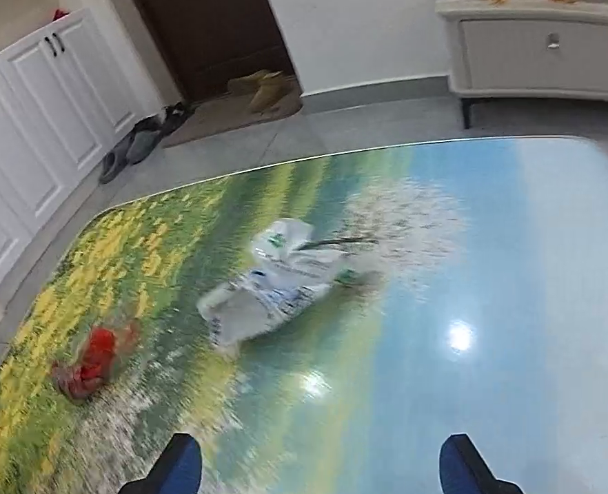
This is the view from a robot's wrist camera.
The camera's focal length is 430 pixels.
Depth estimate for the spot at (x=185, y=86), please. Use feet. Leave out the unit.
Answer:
8.1
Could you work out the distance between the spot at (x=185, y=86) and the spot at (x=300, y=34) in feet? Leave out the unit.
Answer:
3.9
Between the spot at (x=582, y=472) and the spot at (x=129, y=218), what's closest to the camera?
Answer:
spot at (x=582, y=472)
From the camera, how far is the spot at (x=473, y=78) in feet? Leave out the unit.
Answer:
3.8
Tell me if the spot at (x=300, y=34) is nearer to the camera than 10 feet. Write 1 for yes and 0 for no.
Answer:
1
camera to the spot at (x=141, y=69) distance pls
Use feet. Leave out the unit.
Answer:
7.1
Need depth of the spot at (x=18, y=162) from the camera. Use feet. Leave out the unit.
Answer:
5.2
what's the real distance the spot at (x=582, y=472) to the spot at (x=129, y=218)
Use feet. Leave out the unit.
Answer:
1.5
